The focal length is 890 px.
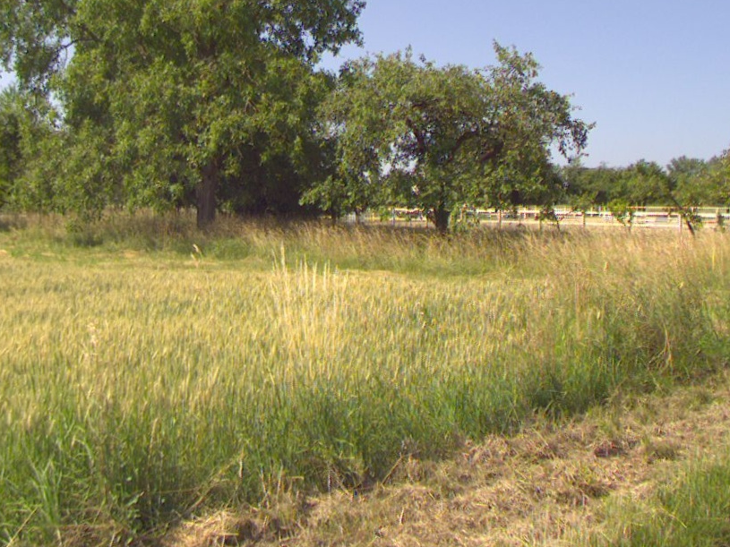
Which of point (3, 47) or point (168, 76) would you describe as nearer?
point (168, 76)

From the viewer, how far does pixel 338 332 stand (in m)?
7.01

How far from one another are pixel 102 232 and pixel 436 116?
10.9 m

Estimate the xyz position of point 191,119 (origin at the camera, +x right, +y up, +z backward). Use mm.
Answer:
(-6396, 5450, -32014)

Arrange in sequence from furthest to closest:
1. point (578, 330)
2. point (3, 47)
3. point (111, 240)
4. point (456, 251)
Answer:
point (3, 47) → point (111, 240) → point (456, 251) → point (578, 330)

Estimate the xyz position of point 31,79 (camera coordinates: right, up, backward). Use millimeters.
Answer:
(-12888, 7212, -32603)

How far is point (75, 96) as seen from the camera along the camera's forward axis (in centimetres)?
2774

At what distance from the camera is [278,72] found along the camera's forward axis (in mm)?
26335

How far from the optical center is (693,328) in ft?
27.1

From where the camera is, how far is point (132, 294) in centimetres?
941

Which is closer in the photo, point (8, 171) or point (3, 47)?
point (3, 47)

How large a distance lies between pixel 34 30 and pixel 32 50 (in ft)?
5.48

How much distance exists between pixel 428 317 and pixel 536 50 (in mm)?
19052

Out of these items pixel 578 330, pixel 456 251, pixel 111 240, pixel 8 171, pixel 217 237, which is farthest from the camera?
pixel 8 171

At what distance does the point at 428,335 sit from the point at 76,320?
2.93m

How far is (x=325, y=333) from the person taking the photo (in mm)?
7161

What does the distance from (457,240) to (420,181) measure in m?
3.23

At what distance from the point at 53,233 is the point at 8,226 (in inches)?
72.9

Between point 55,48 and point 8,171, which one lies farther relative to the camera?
point 8,171

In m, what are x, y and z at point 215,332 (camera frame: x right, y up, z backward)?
(-1.19, -0.46, -6.99)

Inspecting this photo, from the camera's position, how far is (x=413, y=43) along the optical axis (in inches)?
1075

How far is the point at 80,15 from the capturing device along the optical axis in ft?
94.4

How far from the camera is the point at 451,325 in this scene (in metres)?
7.43
